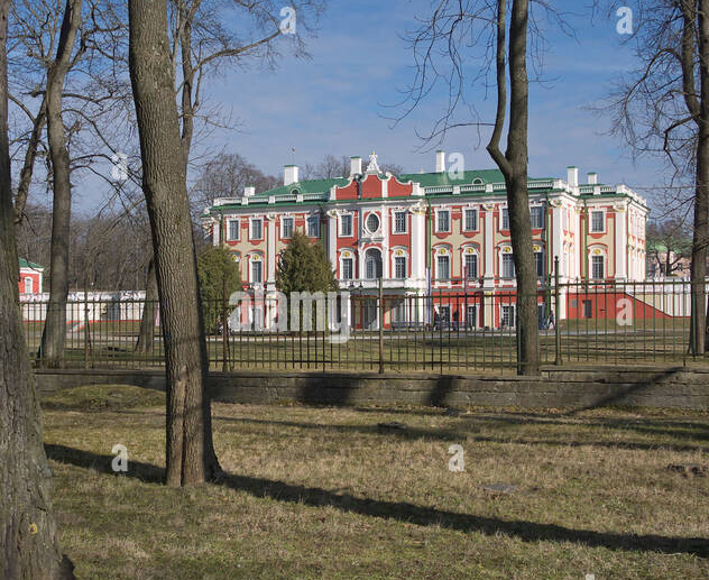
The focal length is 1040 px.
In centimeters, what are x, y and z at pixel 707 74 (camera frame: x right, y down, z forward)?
(700, -425, 2157)

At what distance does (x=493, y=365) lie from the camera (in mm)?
16895

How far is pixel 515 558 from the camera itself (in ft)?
21.6

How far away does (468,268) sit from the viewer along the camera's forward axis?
72115mm

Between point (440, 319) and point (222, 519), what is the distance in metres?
11.3

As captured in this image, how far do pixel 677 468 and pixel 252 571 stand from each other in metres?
5.23

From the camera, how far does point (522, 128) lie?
1648cm

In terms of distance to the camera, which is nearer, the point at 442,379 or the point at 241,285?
the point at 442,379

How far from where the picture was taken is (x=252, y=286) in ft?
209

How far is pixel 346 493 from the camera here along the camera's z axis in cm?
892

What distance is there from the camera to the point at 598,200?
69.9m

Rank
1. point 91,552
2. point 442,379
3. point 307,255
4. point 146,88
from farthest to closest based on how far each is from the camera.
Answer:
point 307,255, point 442,379, point 146,88, point 91,552

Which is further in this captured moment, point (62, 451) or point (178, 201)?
point (62, 451)

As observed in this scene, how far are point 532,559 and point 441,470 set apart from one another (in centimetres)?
353

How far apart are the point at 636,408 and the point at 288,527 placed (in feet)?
28.0

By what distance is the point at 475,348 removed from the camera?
57.8 ft

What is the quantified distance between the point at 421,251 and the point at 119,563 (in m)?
66.9

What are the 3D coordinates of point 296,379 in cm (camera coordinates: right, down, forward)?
(-93, 145, 1665)

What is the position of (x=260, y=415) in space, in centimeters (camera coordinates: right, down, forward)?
(-136, 182, 1490)

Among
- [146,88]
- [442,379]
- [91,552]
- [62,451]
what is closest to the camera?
[91,552]

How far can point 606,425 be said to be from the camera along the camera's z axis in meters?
13.3

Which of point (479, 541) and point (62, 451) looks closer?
point (479, 541)

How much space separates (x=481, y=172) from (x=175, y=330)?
226ft
